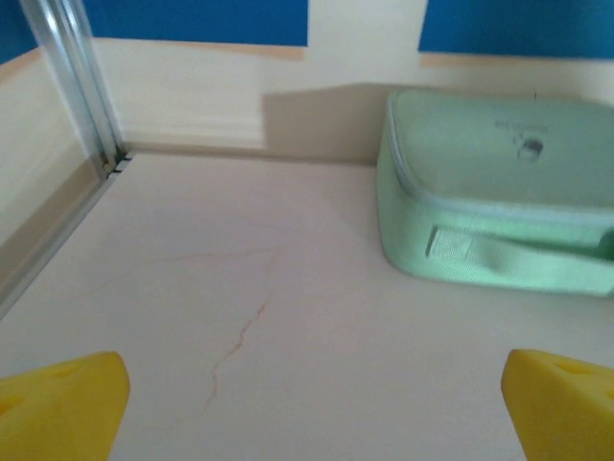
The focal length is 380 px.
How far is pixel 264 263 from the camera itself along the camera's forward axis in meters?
0.349

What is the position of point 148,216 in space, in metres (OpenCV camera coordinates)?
(-0.168, -0.014, 0.397)

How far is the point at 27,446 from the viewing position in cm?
6.3

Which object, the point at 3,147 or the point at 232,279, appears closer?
the point at 232,279

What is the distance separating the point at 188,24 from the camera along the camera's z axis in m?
0.424

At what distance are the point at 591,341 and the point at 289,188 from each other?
31.5cm

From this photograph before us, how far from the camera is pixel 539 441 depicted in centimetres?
8.0

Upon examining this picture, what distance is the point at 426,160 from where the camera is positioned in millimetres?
319

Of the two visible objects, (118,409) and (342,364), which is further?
(342,364)

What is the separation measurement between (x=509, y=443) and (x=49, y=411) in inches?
10.33

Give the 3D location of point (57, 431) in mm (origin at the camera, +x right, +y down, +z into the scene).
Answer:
(-47, 38, 70)

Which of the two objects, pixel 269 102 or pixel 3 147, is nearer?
pixel 3 147

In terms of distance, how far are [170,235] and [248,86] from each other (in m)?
0.214

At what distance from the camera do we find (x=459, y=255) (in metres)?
0.312

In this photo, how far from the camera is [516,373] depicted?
88 mm

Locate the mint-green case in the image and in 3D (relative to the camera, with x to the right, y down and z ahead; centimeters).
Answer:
[499,216], at (14.4, -1.0, 28.3)

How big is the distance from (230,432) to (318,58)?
15.35 inches

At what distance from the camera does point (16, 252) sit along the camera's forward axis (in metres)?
0.355
